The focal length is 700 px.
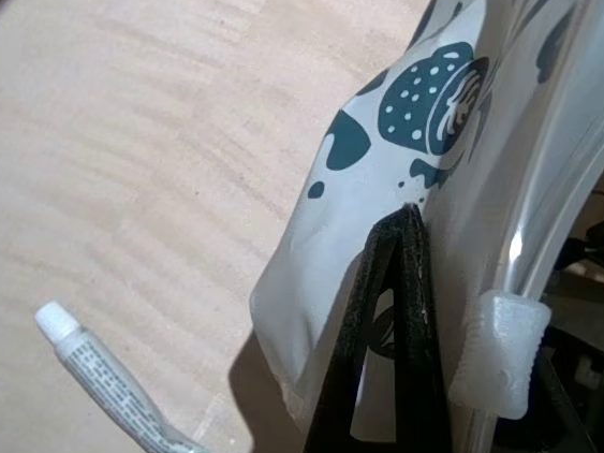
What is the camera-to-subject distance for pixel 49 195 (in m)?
0.242

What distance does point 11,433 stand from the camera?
0.217 meters

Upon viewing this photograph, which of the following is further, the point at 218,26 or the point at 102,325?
the point at 218,26

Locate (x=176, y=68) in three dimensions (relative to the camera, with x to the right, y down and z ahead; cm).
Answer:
(-4.6, -5.8, 26.5)

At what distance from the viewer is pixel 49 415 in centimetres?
22.0

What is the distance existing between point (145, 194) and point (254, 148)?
4.2 cm

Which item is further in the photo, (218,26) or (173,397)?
(218,26)

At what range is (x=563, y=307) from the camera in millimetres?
806

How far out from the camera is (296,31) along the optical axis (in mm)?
279

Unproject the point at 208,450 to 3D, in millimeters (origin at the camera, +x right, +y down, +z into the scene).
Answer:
(-30, 71, 223)

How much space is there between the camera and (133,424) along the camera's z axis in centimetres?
21.3

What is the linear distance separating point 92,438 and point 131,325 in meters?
0.037

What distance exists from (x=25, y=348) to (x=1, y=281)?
0.023 m

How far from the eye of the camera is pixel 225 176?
10.01 inches

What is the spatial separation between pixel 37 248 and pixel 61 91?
58mm

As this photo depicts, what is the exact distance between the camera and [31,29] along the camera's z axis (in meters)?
0.261
